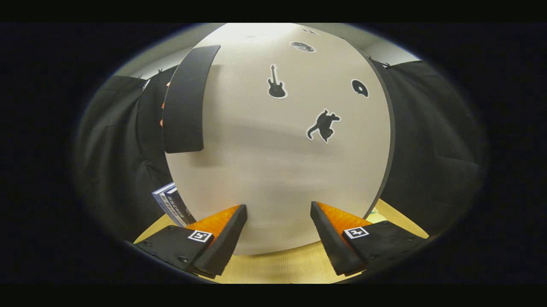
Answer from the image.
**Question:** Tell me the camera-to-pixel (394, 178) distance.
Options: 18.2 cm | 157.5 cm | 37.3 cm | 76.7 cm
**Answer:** 76.7 cm

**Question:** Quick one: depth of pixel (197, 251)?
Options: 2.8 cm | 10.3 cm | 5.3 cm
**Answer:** 5.3 cm

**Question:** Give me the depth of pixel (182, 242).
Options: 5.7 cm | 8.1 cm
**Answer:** 5.7 cm

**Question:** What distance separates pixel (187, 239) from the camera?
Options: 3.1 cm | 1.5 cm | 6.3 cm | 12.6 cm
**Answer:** 6.3 cm

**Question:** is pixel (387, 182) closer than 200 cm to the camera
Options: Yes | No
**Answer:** Yes

